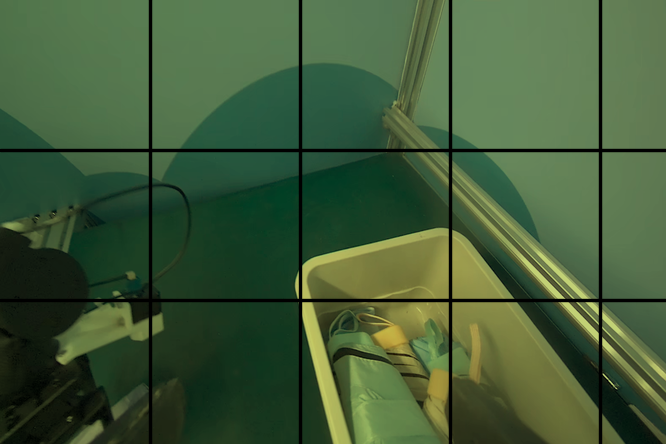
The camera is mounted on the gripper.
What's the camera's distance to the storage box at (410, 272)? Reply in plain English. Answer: Somewhere near 37.3 cm.
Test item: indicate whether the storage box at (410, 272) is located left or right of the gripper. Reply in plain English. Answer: From what I can see, right.
